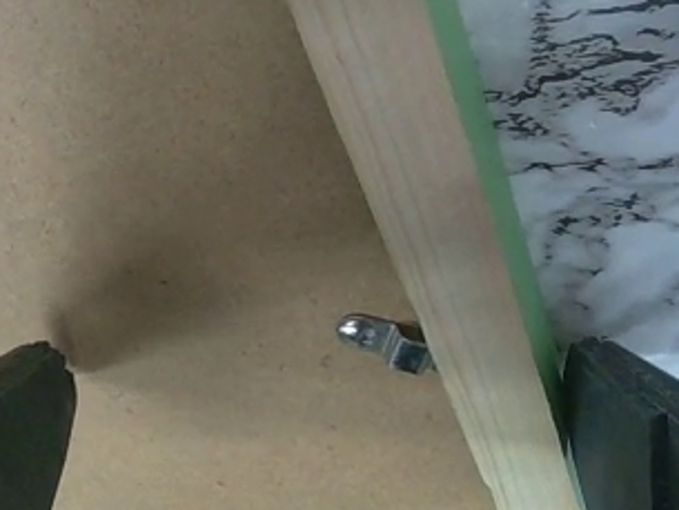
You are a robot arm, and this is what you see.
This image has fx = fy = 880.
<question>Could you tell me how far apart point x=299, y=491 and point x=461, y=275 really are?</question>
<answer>7.7 centimetres</answer>
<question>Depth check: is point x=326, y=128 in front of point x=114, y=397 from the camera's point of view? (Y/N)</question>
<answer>Y</answer>
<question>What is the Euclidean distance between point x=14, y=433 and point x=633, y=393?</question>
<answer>8.6 centimetres</answer>
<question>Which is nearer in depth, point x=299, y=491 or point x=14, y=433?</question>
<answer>Point x=14, y=433</answer>
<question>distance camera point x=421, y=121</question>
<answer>11.1 centimetres</answer>
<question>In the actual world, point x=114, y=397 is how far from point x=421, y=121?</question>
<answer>9.3 centimetres</answer>
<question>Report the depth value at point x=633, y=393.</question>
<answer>11.7 centimetres</answer>
